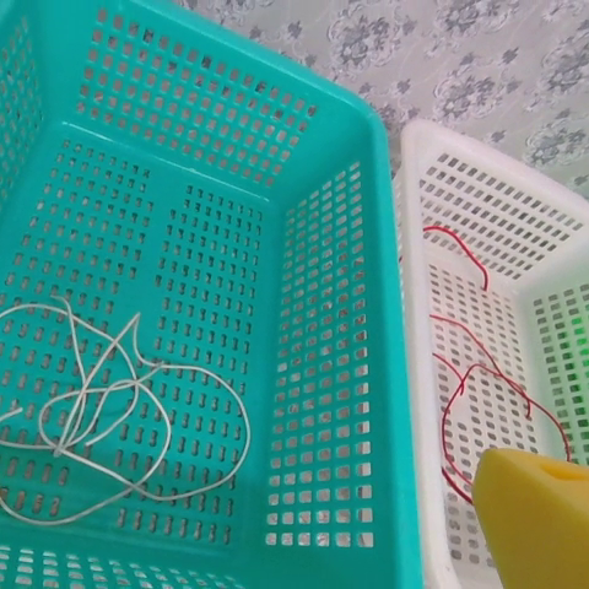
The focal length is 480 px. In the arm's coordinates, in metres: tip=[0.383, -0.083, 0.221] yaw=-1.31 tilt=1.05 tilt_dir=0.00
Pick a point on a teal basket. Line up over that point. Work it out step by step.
Teal basket: pixel (118, 158)
Spot straight below the gripper: (82, 542)
Error right in the image ≈ -0.015 m (as if seen from straight overhead; perspective puts the point's pixel right of the landing spot)
Error up in the image ≈ 0.264 m
Image right, in the arm's axes = (cos(yaw), sin(yaw)) = (cos(-1.31), sin(-1.31)) = (0.258, -0.966)
Image up, in the arm's axes = (-sin(yaw), cos(yaw)) = (0.966, 0.258)
Move = error right · image right + error up · image up = -0.015 · (0.258, -0.966) + 0.264 · (0.966, 0.258) = (0.251, 0.083) m
New position = tip + move = (0.383, -0.083) + (0.251, 0.083) = (0.634, 0.000) m
Distance to move = √(0.251² + 0.083²) = 0.264 m
Already lined up (within 0.02 m)? 0.264 ≥ 0.02, so no
